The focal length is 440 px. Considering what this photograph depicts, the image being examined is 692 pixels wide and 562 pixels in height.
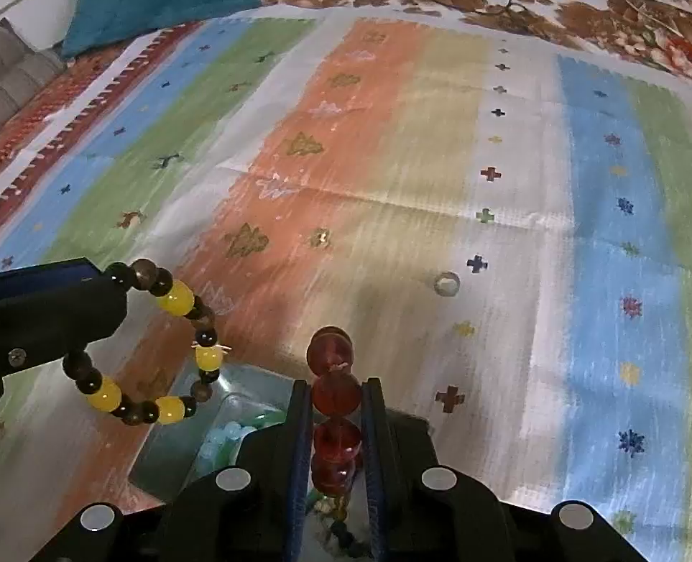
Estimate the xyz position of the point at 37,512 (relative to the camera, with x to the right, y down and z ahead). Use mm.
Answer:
(-220, 163, 226)

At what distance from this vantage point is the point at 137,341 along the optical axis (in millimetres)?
307

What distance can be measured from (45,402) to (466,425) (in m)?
0.312

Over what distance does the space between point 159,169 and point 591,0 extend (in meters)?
0.817

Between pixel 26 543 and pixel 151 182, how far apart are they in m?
0.360

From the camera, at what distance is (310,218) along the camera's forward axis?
14.96 inches

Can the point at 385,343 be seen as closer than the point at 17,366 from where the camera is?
No

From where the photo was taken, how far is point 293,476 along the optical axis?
80 mm

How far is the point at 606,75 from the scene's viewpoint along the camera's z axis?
20.47 inches

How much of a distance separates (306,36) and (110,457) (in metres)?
0.608

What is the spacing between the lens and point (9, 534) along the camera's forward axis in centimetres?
21.2

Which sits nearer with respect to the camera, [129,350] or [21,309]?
[21,309]

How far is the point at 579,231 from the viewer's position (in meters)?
0.350

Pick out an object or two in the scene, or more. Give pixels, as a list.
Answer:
- clear tray (172, 454)
- yellow-and-brown bead bracelet (162, 350)

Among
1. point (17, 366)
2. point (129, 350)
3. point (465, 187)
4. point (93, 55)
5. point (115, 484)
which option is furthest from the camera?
point (93, 55)

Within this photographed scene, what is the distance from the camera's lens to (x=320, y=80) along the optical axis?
51.4cm

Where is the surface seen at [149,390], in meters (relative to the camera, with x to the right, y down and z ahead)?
(-0.138, 0.077, 0.284)

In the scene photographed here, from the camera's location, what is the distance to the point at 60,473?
24.5cm
